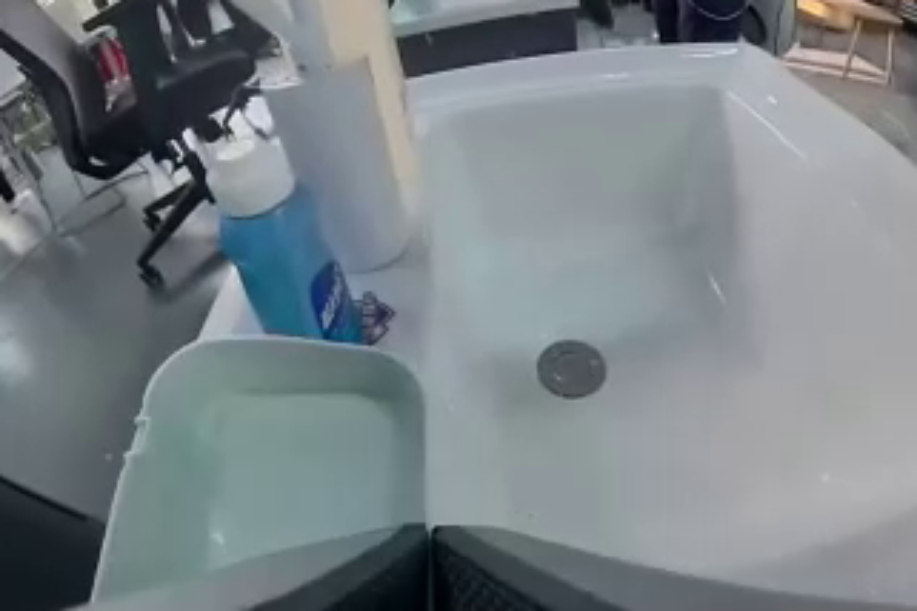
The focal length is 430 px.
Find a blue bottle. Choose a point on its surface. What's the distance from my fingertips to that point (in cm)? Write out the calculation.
Where the fingertips would meet: pixel (449, 512), depth ≈ 11.0 cm
Blue bottle: pixel (272, 235), depth ≈ 14.0 cm
Forward = object depth − fingertip depth = 14.0 − 11.0 = 3.0 cm
Right of the fingertips ≈ -5.7 cm
Down from the fingertips ≈ -8.0 cm
Distance = √(forward² + right² + down²) = √(3.0² + (-5.7)² + (-8.0)²) = 10.3 cm
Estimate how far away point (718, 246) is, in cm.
35.8
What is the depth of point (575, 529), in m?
0.271
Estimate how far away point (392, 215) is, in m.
0.236
